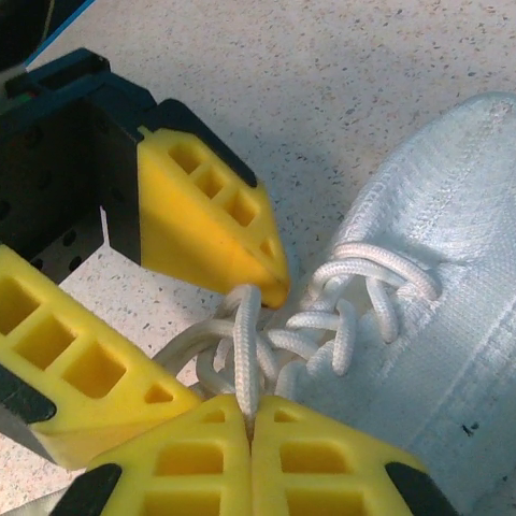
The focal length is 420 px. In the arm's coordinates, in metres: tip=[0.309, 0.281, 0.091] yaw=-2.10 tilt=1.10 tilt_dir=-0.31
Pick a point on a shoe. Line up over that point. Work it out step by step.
Shoe: at (457, 368)
Spot straight below the gripper: (339, 468)
Offset right in the picture ≈ 0.046 m
Offset up in the picture ≈ 0.018 m
Picture right, in the arm's axes = (cos(yaw), sin(yaw)) = (cos(-2.10), sin(-2.10)) = (-0.505, -0.863)
Picture up, in the arm's axes = (-sin(yaw), cos(yaw)) = (0.863, -0.505)
Move = offset right × picture right + offset up × picture up = 0.046 × (-0.505, -0.863) + 0.018 × (0.863, -0.505) = (-0.008, -0.049) m
New position = tip + move = (0.309, 0.281) + (-0.008, -0.049) = (0.301, 0.232) m
Distance to move = √((-0.008)² + (-0.049)²) = 0.050 m
Already lined up (within 0.02 m)? 0.050 ≥ 0.02, so no
